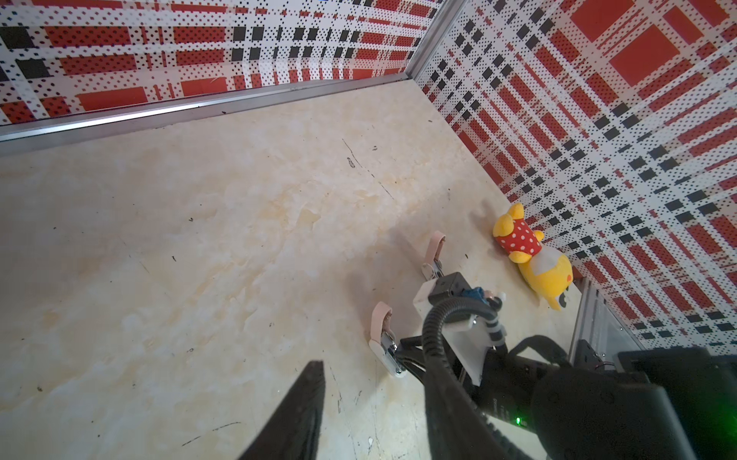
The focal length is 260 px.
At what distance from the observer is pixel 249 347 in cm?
28.9

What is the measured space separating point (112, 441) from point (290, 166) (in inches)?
13.17

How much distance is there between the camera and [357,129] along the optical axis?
530 mm

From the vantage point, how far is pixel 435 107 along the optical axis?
2.368 ft

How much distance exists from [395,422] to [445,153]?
53.8cm

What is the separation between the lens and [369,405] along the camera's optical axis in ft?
1.055

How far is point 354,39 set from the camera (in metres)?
0.557

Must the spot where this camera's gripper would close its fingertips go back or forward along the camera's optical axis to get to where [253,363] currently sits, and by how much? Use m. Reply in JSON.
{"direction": "forward", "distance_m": 0.191}

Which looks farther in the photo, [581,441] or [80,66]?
[80,66]

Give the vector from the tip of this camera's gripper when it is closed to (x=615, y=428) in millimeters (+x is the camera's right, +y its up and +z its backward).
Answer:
(135, -54, -50)

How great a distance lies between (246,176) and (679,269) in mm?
919

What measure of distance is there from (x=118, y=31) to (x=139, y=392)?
1.200 ft

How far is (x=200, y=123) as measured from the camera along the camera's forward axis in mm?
374

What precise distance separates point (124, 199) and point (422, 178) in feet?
1.558

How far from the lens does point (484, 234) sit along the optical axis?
0.582 m

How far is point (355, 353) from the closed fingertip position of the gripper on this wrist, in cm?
26.8

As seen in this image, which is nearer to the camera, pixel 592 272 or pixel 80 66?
pixel 80 66

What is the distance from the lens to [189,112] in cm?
38.2

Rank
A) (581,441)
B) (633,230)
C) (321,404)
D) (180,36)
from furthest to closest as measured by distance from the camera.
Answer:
(633,230), (180,36), (581,441), (321,404)

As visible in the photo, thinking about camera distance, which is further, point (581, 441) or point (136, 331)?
point (136, 331)

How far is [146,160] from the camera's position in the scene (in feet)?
1.049

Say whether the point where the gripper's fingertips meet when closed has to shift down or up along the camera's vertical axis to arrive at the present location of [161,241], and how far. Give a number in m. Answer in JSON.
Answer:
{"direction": "up", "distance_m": 0.035}

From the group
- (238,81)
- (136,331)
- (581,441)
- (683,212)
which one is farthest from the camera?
(683,212)

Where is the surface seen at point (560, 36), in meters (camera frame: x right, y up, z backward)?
(0.397, 0.381, -0.554)

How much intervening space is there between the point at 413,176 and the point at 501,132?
330mm

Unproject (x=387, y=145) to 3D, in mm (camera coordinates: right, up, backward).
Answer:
(27, 162, -553)

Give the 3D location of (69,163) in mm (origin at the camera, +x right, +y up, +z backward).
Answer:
(-332, 64, -282)
